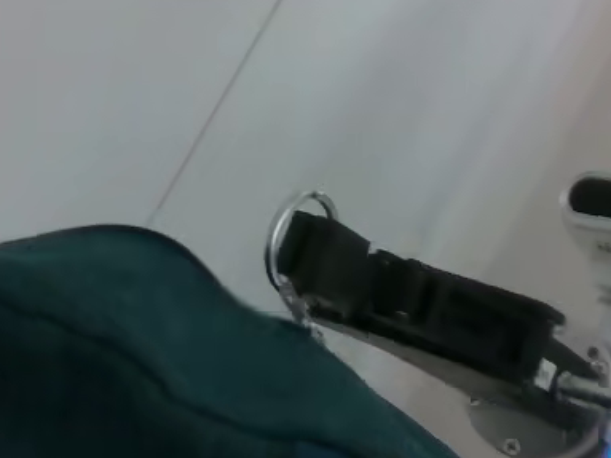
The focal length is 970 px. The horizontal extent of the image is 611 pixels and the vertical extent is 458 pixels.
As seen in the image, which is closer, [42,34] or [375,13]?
[42,34]

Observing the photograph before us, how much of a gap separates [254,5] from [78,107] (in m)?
0.173

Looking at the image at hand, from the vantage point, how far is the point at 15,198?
1.858 feet

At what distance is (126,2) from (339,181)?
43.4 centimetres

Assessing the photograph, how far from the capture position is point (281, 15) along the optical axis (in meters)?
0.724

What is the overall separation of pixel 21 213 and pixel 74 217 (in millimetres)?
52

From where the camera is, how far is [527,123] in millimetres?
1453

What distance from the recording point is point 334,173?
948 millimetres

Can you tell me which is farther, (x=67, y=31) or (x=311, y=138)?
(x=311, y=138)

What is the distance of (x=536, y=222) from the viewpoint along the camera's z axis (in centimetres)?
170.4

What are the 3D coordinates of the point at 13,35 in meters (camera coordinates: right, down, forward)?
(-0.154, -0.102, 0.503)

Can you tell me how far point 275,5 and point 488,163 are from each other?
73.7 centimetres

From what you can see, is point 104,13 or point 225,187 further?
point 225,187

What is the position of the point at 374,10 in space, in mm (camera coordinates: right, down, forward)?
(59, -190, 850)

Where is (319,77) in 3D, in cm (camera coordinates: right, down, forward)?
(1.2, -12.9, 82.5)

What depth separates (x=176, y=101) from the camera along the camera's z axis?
0.661m

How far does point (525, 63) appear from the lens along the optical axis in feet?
4.265

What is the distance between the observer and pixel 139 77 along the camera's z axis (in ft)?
2.010

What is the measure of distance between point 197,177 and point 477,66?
525 millimetres

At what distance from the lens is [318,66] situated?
2.665 feet

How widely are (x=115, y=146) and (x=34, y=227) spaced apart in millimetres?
77
